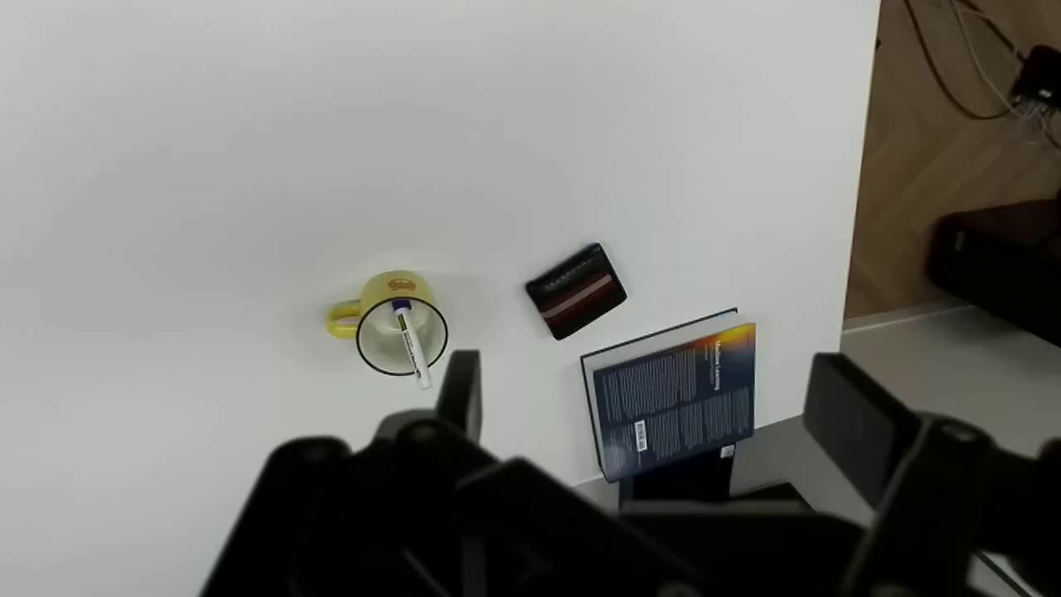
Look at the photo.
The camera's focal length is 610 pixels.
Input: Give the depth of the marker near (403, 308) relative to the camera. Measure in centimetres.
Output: 67.1 centimeters
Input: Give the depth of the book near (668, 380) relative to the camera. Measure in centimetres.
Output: 83.4 centimeters
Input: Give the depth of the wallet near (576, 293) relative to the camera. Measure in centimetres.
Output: 75.3 centimeters
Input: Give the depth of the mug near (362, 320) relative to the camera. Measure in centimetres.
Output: 62.7 centimeters
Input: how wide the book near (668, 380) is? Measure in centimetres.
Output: 24.8 centimeters
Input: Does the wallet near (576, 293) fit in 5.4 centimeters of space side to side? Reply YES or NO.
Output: NO
